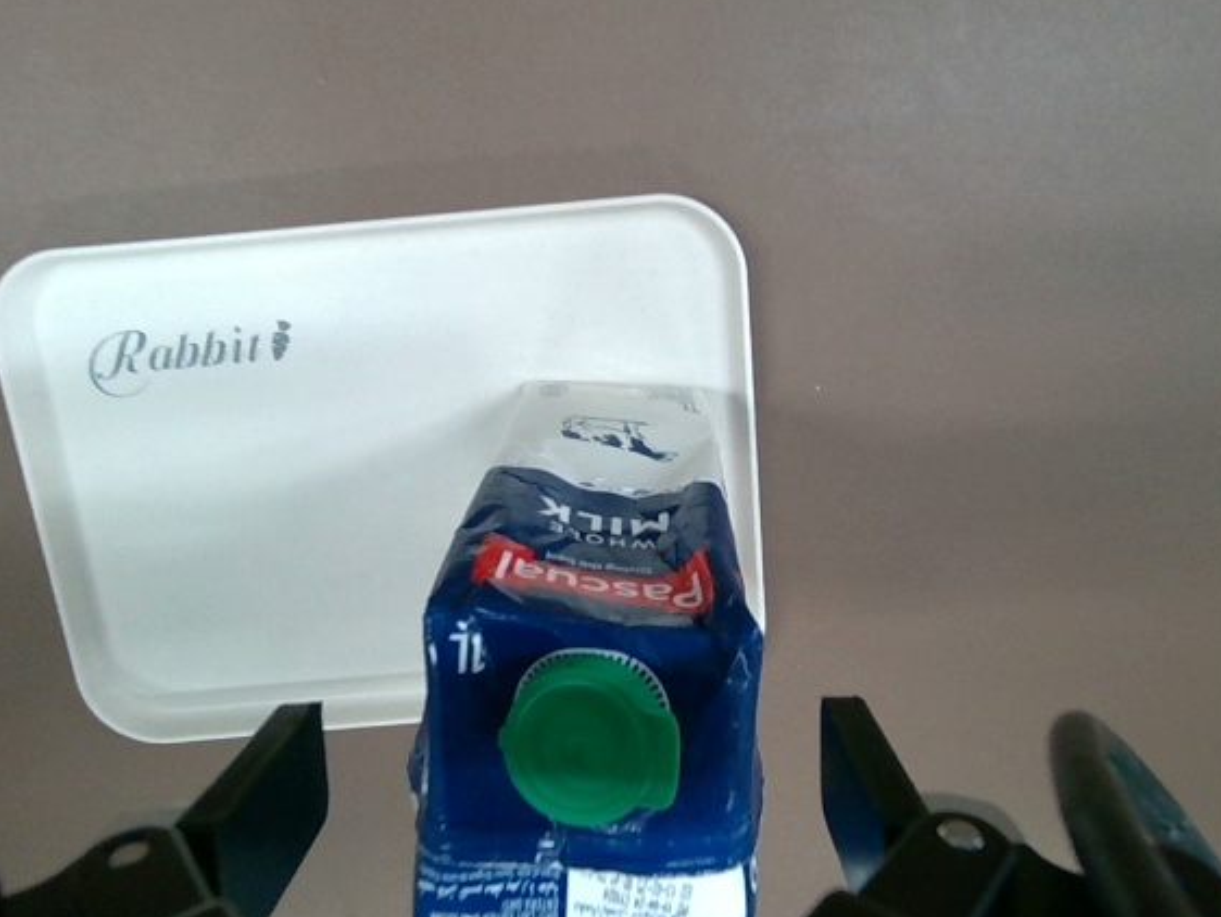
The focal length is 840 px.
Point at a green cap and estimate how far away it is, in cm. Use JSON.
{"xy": [592, 739], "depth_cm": 16.1}
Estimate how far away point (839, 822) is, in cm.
13.5
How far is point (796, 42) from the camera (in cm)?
33.0
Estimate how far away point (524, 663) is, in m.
0.17
